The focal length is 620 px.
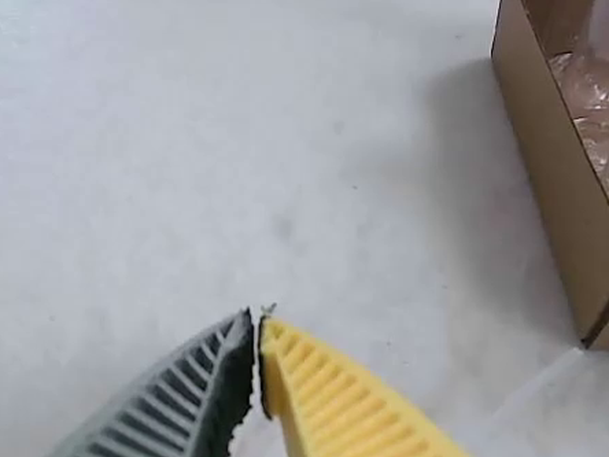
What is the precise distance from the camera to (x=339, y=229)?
0.256m

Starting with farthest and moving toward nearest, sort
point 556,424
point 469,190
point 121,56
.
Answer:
point 121,56, point 469,190, point 556,424

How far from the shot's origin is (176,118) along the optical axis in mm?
306

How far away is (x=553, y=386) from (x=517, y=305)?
3.0cm

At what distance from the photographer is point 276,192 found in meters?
0.271

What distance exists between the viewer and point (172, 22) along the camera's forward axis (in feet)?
1.179

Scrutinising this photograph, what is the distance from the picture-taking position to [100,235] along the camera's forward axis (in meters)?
0.265

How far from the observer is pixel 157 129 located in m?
0.302

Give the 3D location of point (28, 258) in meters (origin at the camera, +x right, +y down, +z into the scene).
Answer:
(-0.116, 0.013, 0.260)

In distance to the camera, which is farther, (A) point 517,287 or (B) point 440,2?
(B) point 440,2

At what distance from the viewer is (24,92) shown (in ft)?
1.083

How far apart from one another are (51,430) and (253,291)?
8.5 centimetres

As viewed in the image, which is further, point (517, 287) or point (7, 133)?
point (7, 133)

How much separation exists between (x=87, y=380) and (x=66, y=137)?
133 millimetres

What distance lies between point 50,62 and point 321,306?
0.734ft

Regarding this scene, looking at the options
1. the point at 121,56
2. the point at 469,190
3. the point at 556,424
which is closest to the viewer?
the point at 556,424

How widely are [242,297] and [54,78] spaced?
0.606 feet

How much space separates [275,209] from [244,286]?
4.0cm

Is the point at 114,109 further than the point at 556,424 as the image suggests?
Yes

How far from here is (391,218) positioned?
10.09 inches

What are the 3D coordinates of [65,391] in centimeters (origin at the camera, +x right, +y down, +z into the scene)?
(-8.5, 5.8, 22.3)

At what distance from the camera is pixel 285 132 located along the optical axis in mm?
293

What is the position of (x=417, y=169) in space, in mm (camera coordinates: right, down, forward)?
(49, -26, 270)
